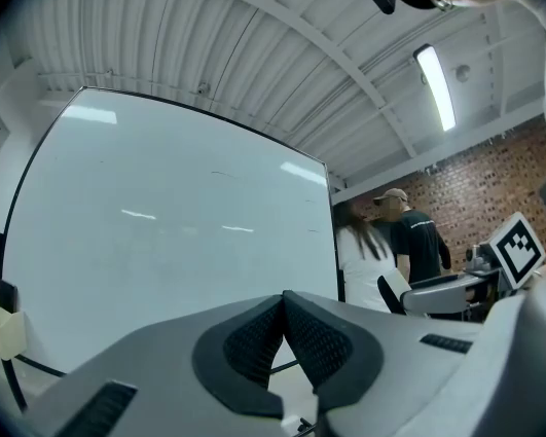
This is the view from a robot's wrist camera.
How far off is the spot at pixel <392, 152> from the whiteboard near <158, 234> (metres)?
3.027 metres
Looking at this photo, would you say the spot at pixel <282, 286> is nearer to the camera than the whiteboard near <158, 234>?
no
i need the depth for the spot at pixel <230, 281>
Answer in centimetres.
39.1 centimetres
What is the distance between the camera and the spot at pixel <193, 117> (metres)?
0.455 metres
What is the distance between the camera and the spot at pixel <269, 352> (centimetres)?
8.3 centimetres
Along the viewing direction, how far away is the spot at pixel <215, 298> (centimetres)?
35.6 centimetres
